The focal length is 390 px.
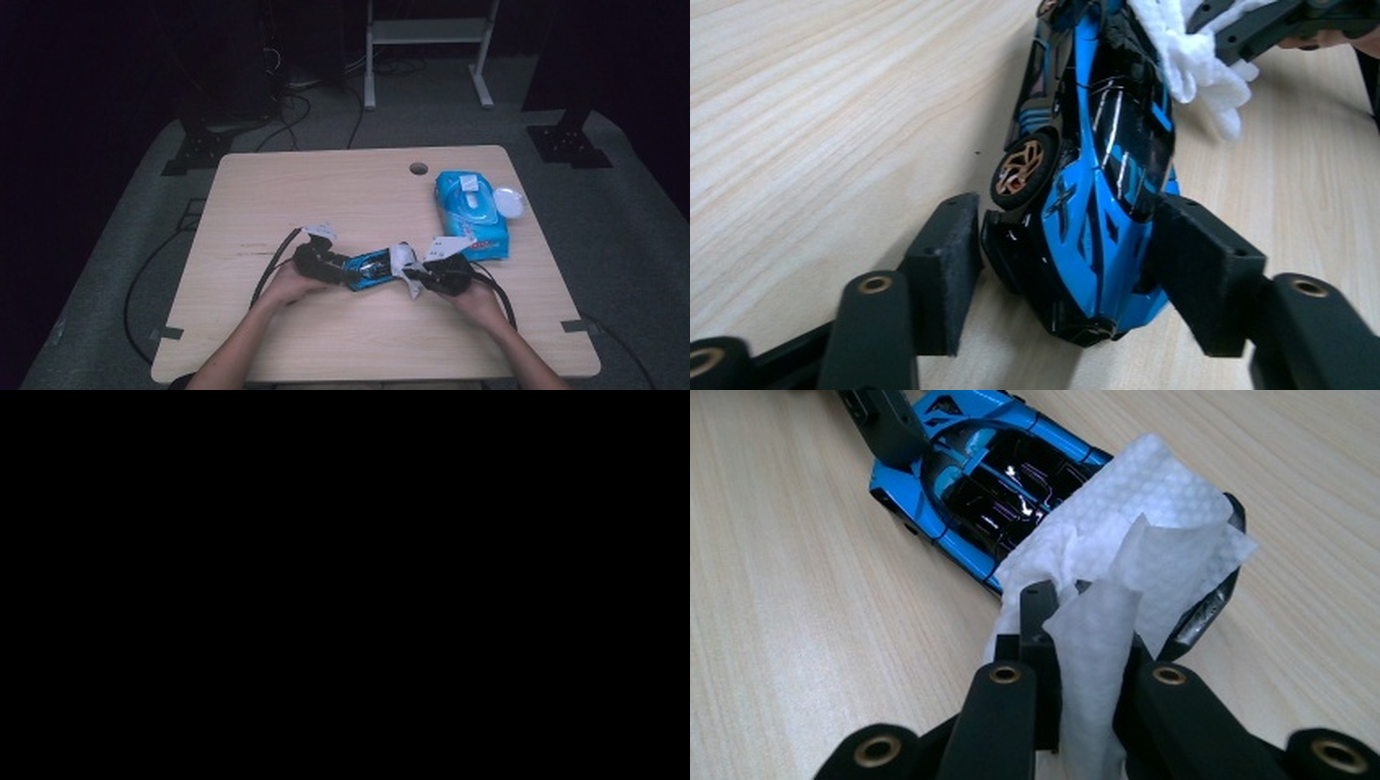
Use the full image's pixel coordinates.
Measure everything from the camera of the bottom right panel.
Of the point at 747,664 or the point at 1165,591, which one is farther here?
the point at 747,664

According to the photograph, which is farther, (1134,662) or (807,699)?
(807,699)

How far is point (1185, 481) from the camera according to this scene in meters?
0.105

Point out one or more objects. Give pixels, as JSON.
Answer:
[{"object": "white dimpled wipe", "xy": [1119, 559]}]

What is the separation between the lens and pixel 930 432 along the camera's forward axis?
0.159 m

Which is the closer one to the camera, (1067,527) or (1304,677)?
(1067,527)

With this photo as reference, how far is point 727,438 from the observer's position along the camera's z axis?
19.4 cm

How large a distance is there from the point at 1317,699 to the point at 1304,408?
0.193 metres

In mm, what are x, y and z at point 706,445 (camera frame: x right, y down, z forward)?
(-166, -71, 190)

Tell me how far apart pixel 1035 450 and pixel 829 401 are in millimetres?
143

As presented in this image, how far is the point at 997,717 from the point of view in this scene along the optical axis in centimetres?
5.9

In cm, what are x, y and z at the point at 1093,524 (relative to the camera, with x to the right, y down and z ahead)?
(1.7, -1.7, 11.0)

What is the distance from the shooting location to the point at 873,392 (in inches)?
5.44

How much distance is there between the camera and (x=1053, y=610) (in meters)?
0.086

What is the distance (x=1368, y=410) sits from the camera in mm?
244

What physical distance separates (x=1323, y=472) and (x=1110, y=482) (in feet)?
0.555

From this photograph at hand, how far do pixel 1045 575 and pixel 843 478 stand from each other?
136 millimetres

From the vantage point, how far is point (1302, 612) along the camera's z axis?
0.160 metres
